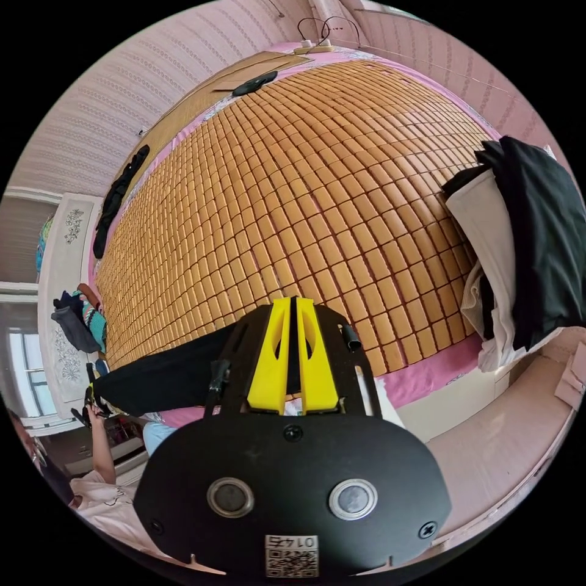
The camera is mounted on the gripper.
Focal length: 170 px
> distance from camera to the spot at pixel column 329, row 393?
Approx. 6.0 centimetres.
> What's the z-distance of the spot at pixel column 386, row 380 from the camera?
Approx. 18.1 centimetres.
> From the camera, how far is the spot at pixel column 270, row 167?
Approx. 23.3 centimetres.
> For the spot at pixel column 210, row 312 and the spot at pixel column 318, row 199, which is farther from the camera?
The spot at pixel column 210, row 312.
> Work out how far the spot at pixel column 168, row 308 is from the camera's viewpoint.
Approx. 30.8 centimetres.
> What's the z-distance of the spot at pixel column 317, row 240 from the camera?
Approx. 20.7 centimetres.
